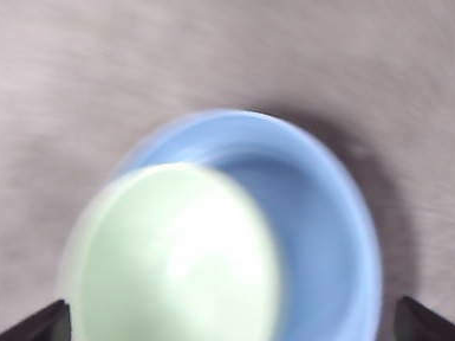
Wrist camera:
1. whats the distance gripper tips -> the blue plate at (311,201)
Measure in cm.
16.6 cm
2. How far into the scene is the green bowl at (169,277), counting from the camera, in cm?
32.8 cm
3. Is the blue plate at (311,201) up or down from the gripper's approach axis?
down
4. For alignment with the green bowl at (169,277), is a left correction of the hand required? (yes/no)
yes
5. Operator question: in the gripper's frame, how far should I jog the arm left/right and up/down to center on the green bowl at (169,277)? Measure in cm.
4.0 cm left / 9.8 cm down
